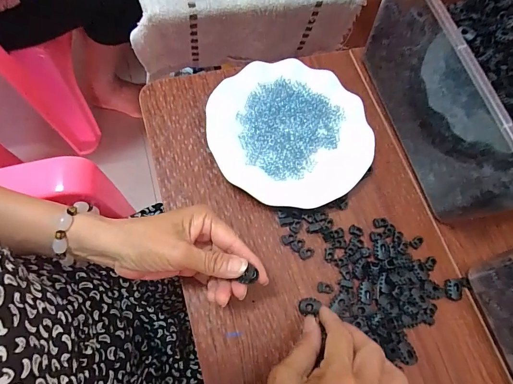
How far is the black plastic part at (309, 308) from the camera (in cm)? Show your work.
Opposite edges: (297, 306), (321, 306)
True size ≈ 2.4 cm
Size in pixels = 321 - 297 = 24 px
Focal length ≈ 330 px
Distance = focal length * true size / size in pixels = 330 * 2.4 / 24 = 33.0 cm
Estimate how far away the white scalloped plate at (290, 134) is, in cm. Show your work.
Opposite edges: (206, 135), (374, 135)
True size ≈ 19.3 cm
Size in pixels = 374 - 206 = 168 px
Distance = focal length * true size / size in pixels = 330 * 19.3 / 168 = 37.9 cm
